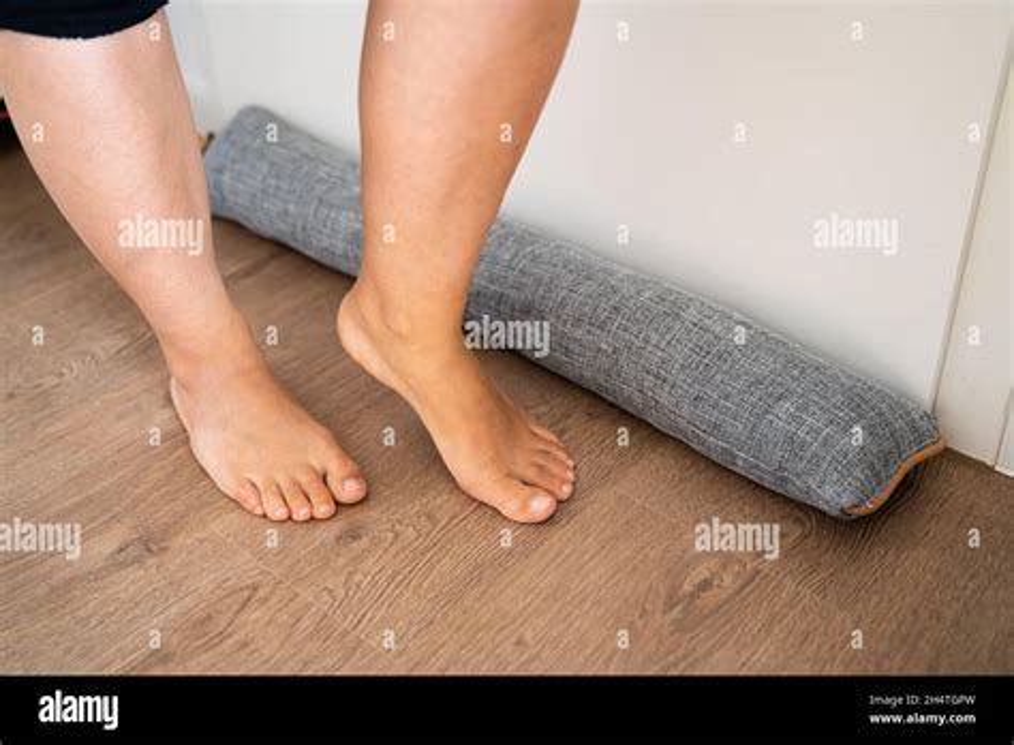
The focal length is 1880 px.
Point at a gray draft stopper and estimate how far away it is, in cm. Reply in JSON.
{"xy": [610, 332], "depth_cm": 185.8}
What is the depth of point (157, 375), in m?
1.973
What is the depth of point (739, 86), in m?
1.815
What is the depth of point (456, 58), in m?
1.511
